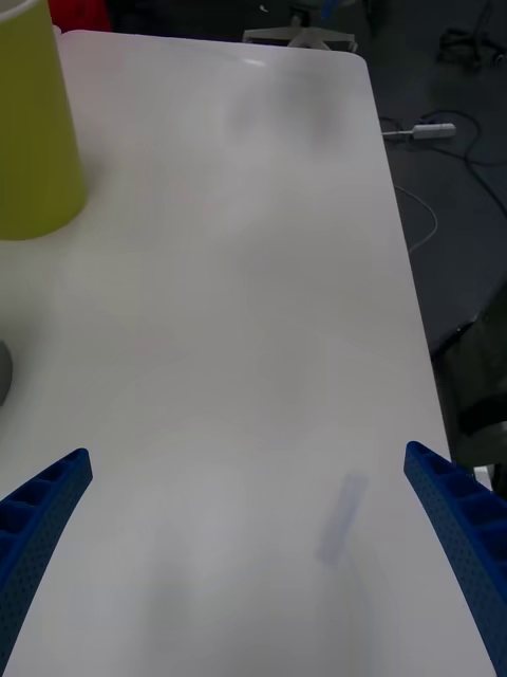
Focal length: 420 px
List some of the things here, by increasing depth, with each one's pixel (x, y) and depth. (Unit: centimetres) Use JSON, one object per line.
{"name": "yellow-green cup", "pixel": [42, 178], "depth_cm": 45.7}
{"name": "black cable", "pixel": [468, 162], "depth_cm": 202.9}
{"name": "white power strip", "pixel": [437, 130], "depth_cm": 208.5}
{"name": "black cable", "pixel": [395, 123], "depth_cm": 218.5}
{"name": "office chair base", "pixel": [295, 36], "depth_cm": 235.2}
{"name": "office chair base", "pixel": [466, 49], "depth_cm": 264.9}

